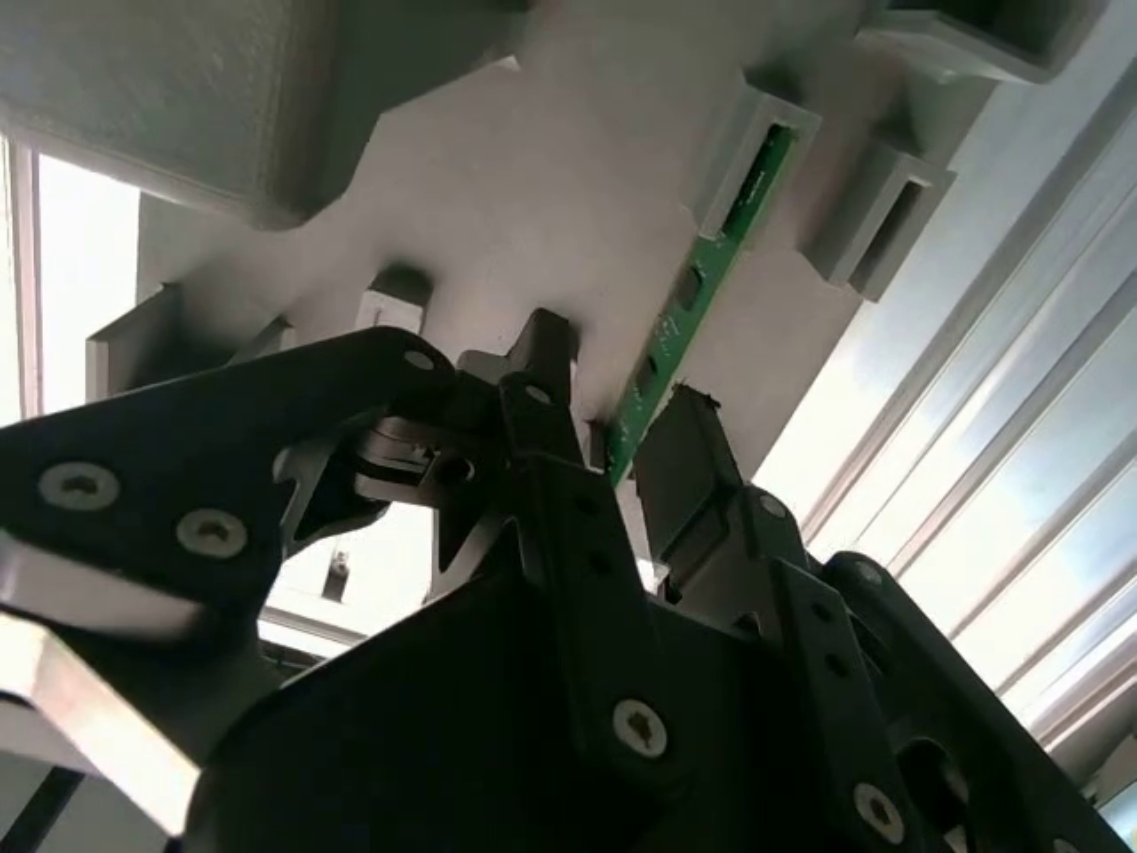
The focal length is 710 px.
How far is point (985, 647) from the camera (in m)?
0.289
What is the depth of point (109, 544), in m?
0.064
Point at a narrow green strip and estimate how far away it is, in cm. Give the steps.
Pixel: (707, 265)
Endpoints: (607, 460), (781, 126)
Size in the image = √((781 - 607)² + (460 - 126)²) = 377 px
Actual size ≈ 10.6 cm
Depth = focal length · actual size / size in the image = 710 · 10.6 / 377 = 20.0 cm
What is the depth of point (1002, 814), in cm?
8.2
